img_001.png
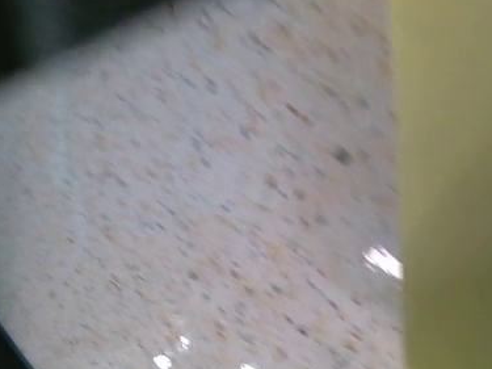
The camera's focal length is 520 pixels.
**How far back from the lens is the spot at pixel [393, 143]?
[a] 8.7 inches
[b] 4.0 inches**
[b]

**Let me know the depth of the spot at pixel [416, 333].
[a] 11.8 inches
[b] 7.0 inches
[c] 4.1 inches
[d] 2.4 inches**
[c]

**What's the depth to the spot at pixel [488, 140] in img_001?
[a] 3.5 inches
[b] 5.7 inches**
[a]

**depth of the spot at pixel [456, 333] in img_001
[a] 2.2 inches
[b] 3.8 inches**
[b]

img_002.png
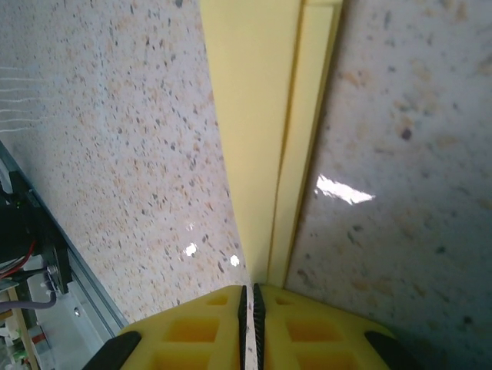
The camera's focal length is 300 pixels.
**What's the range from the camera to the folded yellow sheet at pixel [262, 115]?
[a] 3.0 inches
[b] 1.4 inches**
[a]

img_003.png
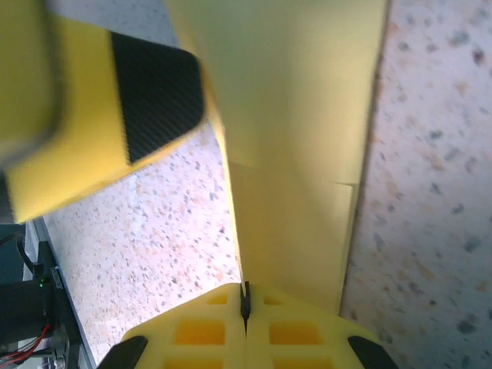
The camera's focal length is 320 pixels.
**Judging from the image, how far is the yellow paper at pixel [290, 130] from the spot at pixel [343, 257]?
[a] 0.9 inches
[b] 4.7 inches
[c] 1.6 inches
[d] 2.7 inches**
[c]

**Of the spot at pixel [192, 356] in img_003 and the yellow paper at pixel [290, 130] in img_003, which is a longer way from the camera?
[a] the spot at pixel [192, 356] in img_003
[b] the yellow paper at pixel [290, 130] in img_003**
[b]

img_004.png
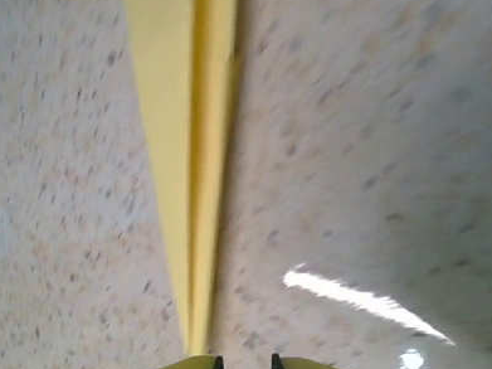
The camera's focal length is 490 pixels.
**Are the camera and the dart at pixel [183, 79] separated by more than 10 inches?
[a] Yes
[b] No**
[b]

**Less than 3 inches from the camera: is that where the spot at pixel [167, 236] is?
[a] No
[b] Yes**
[a]

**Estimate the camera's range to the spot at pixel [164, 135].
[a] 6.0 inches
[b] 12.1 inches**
[a]

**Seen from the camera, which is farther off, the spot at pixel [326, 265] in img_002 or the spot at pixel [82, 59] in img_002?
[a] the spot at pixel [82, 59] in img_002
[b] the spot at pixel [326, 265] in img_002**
[a]

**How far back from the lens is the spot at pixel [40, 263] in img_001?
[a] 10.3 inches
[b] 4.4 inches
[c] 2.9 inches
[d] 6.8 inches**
[a]

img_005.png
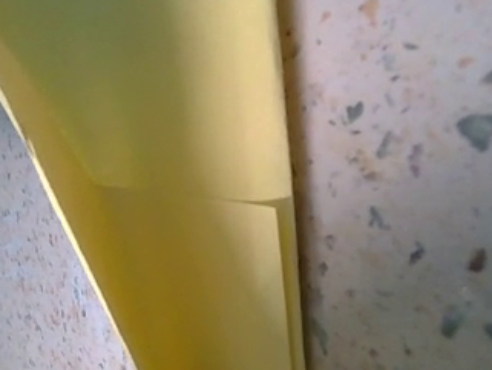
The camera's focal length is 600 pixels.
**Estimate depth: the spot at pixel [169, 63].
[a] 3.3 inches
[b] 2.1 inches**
[a]

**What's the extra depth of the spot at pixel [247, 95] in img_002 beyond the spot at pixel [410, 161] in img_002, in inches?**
0.9 inches

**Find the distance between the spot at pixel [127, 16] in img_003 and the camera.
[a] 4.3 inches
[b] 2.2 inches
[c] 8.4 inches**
[c]

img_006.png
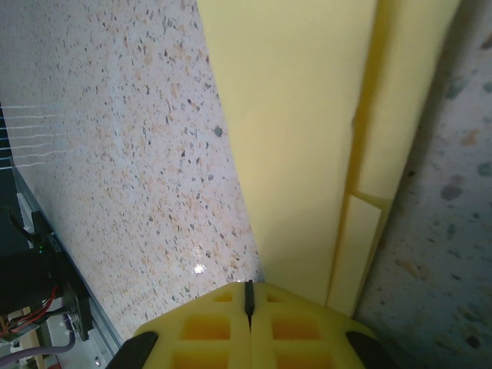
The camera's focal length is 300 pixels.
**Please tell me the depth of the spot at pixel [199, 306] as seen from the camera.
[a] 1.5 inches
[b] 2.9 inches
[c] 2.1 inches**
[b]

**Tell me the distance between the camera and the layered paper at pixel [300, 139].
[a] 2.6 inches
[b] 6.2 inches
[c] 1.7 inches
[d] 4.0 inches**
[a]

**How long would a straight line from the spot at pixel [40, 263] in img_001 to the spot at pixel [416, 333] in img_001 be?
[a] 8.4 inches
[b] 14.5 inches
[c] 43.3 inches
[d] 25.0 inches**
[a]

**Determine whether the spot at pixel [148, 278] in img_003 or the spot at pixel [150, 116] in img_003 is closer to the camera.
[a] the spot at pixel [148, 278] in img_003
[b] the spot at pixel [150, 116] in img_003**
[b]

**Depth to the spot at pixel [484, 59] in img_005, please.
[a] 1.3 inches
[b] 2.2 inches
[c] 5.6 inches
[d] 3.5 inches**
[b]

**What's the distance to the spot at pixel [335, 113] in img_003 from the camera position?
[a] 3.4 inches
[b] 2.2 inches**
[a]

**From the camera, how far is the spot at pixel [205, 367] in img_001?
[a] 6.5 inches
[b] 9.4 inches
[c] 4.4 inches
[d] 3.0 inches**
[a]

